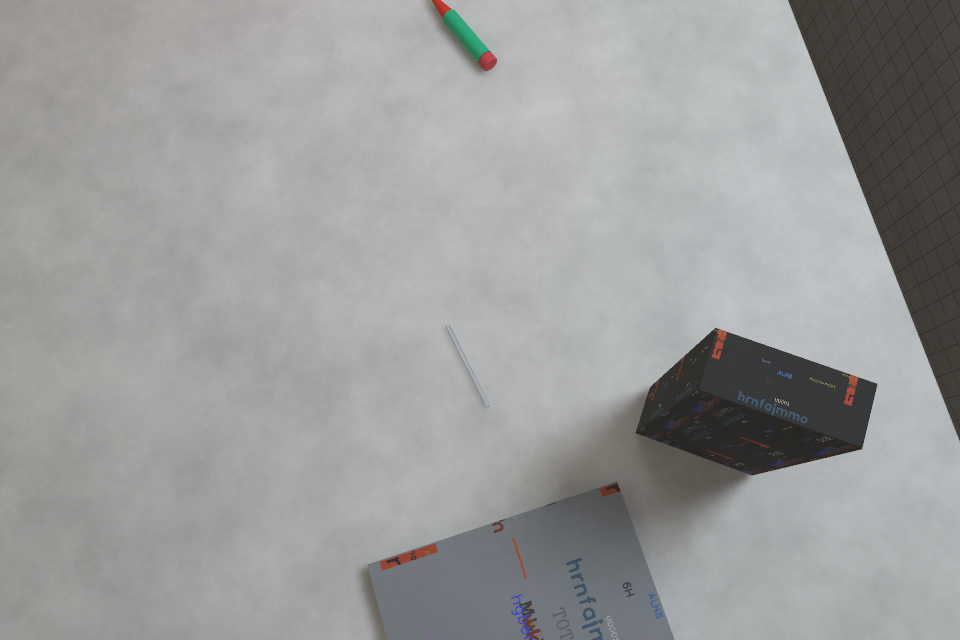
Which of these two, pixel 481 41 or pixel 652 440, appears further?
pixel 481 41

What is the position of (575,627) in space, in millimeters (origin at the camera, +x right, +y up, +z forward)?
(70, -224, 571)

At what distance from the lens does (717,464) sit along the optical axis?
61.5cm

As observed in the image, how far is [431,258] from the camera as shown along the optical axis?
66.2cm

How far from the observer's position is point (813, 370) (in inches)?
17.60

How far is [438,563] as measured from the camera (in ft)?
1.912

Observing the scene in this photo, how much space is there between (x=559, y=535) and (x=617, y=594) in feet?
0.194

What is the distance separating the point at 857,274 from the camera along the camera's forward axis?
658mm

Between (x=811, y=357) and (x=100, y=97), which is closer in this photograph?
(x=811, y=357)

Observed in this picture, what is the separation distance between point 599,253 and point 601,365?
0.097m

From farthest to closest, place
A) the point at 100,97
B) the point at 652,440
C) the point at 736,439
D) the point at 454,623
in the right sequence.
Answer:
the point at 100,97, the point at 652,440, the point at 454,623, the point at 736,439

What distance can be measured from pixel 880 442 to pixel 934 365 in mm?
649

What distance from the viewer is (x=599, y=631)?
57.0cm

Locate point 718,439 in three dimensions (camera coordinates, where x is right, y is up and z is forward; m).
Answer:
(0.164, -0.082, 0.539)

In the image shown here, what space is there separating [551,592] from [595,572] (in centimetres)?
3.6

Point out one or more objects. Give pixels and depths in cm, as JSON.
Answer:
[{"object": "marker", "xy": [466, 36], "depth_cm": 70.4}]

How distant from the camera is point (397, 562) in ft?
1.913

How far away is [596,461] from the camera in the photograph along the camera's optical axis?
24.26 inches
